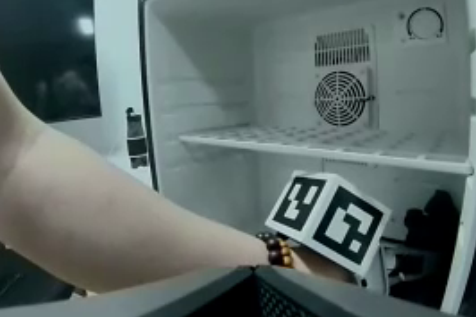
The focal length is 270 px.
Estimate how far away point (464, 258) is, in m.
0.130
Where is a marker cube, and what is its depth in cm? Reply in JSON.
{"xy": [324, 217], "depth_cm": 21.0}
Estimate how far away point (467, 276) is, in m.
0.128
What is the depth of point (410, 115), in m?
0.323
